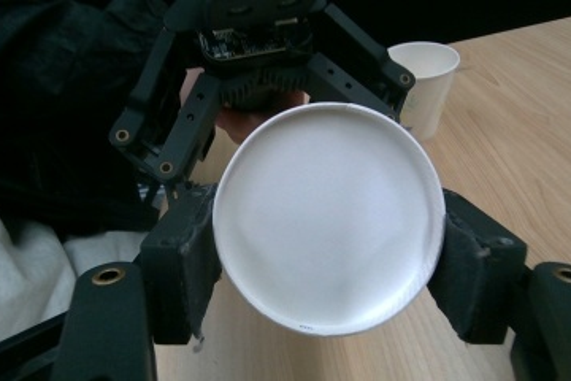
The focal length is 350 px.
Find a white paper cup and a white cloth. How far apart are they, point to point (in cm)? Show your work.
White paper cup: at (430, 59), depth ≈ 34.6 cm
White cloth: at (16, 269), depth ≈ 25.7 cm
Offset across the image ≈ 39.8 cm
Depth offset = 34.6 − 25.7 = 8.9 cm
Total distance = √(offset across the image² + depth offset²) = √(39.8² + 8.9²) = 40.8 cm
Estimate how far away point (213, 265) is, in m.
0.087
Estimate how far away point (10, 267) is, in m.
0.253
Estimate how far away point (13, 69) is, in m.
0.264
